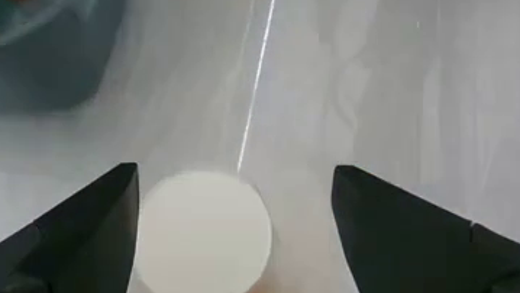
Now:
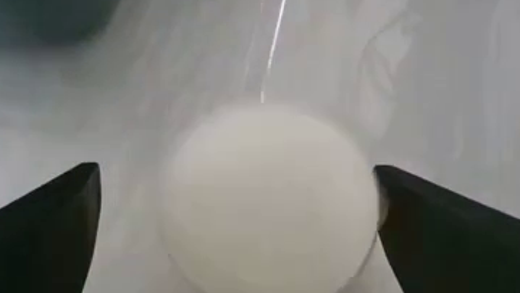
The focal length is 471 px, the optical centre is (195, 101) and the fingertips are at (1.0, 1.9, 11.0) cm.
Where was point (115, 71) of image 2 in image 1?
[103, 128]
